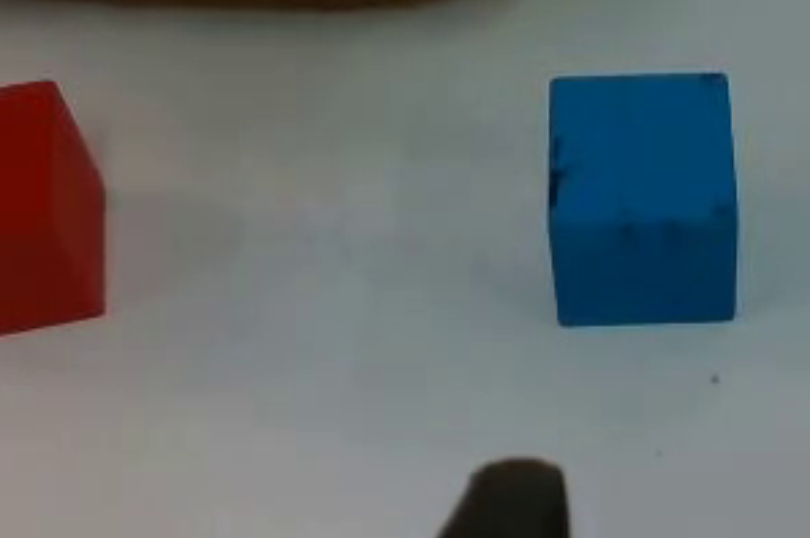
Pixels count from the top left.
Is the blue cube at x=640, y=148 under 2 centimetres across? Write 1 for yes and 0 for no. 0
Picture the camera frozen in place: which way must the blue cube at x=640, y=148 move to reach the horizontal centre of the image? left
